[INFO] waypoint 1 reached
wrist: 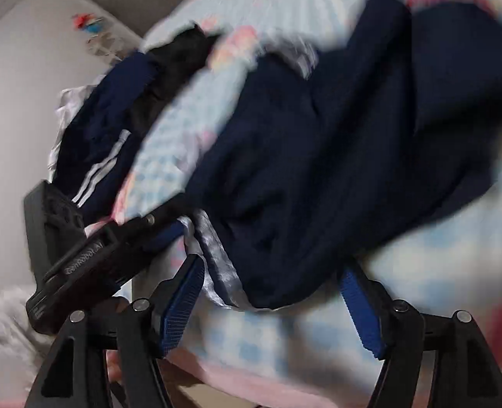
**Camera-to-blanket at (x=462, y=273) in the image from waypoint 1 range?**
7.0 centimetres

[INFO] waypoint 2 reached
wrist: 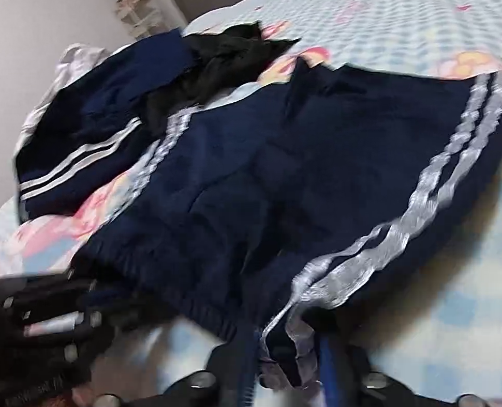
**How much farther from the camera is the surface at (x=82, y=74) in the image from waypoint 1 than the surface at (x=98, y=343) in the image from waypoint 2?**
154.0 centimetres

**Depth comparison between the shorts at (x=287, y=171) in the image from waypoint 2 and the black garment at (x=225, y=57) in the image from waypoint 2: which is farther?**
the black garment

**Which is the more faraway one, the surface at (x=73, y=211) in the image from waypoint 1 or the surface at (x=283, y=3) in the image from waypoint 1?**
the surface at (x=283, y=3) in the image from waypoint 1

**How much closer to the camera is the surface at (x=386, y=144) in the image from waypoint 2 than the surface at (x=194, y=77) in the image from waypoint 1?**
19.6 centimetres

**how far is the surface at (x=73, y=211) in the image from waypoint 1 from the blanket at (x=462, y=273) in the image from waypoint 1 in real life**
31.1 centimetres

